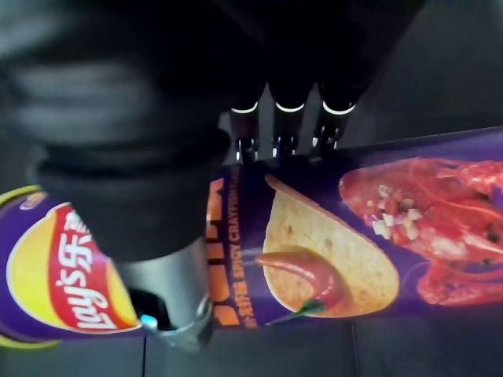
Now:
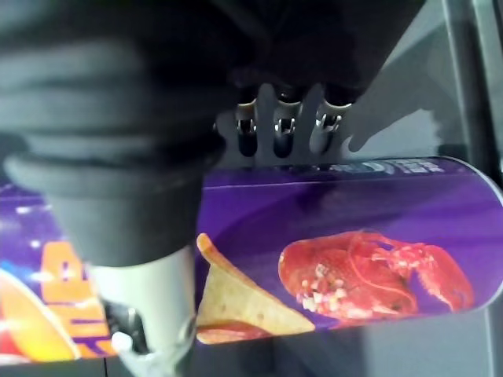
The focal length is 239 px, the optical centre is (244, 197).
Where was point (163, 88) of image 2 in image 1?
on the gripper
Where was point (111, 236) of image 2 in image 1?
moved
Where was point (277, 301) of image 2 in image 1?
moved
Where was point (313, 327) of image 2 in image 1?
moved
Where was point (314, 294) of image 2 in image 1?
moved
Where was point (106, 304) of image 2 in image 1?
on the gripper
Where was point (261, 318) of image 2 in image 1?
moved
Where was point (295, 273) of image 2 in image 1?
moved
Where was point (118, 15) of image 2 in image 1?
on the gripper
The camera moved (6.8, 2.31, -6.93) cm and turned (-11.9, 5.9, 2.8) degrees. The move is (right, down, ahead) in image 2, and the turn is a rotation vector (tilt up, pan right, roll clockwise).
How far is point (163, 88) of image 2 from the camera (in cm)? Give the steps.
Match in image 1: it moves with the camera, so can't triangulate
Estimated depth ≈ 4.5 cm
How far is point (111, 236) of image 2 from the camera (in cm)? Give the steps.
Match in image 1: it moved, so can't triangulate
Estimated depth ≈ 5.7 cm
